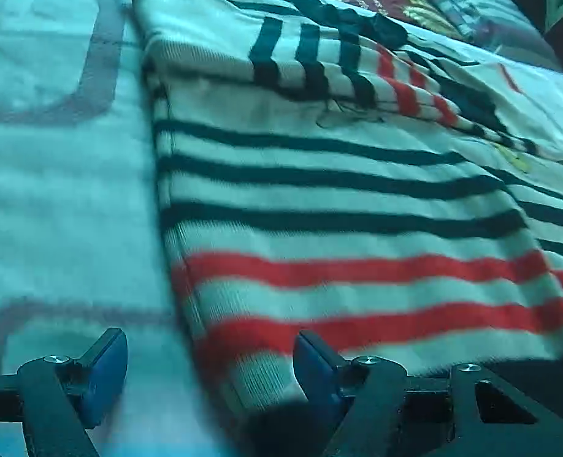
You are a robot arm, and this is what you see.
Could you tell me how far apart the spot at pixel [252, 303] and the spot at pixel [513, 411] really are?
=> 11.2 cm
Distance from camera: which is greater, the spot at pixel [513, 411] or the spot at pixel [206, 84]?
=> the spot at pixel [206, 84]
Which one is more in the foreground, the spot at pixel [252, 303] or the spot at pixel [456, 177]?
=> the spot at pixel [252, 303]
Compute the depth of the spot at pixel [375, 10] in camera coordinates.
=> 138.2 cm
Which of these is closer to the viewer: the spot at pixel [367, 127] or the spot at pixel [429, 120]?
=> the spot at pixel [367, 127]
